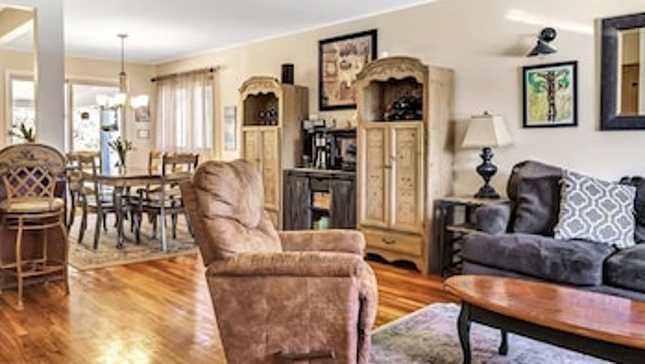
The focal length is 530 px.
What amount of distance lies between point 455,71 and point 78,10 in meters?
3.73

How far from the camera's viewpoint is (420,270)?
15.8 ft

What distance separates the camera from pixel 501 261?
379 centimetres

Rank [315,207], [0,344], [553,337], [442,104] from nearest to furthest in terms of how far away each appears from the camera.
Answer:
1. [553,337]
2. [0,344]
3. [442,104]
4. [315,207]

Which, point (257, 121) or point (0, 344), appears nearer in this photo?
point (0, 344)

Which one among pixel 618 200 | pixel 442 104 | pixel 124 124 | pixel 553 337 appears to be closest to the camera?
pixel 553 337

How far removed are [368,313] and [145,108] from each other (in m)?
7.19

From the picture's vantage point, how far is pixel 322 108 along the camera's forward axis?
6192 mm

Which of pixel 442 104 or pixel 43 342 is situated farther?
pixel 442 104

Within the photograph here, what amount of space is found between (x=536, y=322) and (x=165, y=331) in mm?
2039

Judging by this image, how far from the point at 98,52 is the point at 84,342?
5.78m

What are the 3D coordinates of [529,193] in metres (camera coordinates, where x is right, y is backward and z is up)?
(1.51, -4.17, -0.08)

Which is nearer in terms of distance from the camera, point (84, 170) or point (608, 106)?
point (608, 106)

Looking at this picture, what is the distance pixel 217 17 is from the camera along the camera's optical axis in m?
5.60

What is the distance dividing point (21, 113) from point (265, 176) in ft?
13.1

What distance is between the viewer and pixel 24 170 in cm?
370

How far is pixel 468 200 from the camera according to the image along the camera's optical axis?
4.60 m

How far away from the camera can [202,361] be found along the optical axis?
2.79 meters

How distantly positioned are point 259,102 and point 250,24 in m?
1.04

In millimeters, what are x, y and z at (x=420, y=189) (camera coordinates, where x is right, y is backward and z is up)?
(827, -4783, -61)

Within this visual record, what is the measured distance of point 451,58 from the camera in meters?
5.06

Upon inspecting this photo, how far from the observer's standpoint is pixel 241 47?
7204 millimetres

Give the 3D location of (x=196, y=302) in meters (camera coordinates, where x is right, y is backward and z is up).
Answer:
(-0.91, -3.76, -0.86)
